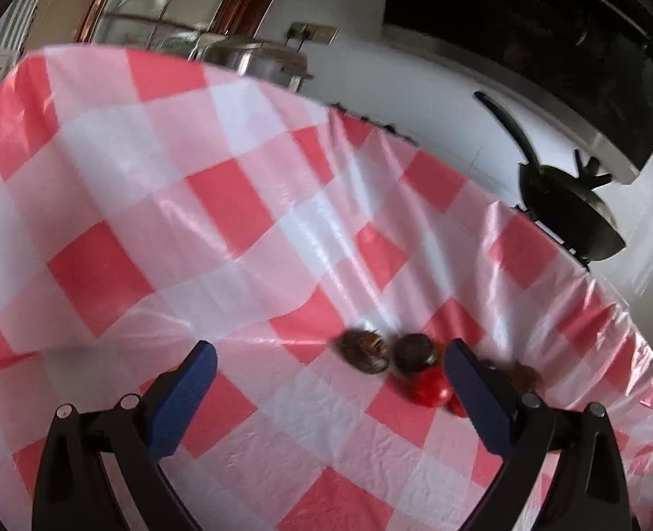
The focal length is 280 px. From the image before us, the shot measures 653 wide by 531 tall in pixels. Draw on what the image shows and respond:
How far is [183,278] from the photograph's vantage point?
15.1 cm

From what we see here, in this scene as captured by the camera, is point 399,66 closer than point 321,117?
No

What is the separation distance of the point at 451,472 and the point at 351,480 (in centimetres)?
8.7

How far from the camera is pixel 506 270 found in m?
0.218

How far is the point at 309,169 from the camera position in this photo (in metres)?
0.215

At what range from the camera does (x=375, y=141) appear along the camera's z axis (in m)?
0.262

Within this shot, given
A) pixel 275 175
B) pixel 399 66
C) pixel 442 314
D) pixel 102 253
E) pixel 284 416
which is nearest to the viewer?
pixel 102 253

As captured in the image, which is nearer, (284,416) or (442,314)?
(284,416)

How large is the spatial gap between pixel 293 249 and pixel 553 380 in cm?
29.8

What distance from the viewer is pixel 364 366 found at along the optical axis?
0.211 meters

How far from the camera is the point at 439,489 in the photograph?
0.449 ft

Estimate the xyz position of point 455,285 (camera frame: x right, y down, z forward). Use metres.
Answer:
(0.123, 0.019, 0.245)

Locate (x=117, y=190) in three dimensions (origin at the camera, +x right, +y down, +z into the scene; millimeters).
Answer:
(-109, -39, 110)

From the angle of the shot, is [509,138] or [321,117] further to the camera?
[509,138]

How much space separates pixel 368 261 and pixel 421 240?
0.055 meters

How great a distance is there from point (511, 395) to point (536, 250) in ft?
0.645

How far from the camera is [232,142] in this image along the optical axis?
0.556 feet

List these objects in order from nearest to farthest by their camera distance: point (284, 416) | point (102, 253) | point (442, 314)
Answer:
point (102, 253)
point (284, 416)
point (442, 314)

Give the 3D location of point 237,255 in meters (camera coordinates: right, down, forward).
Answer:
(-0.055, -0.006, 0.165)

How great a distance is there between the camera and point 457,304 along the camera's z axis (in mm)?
246

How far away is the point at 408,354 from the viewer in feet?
0.747

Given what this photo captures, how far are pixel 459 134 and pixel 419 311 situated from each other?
688 mm
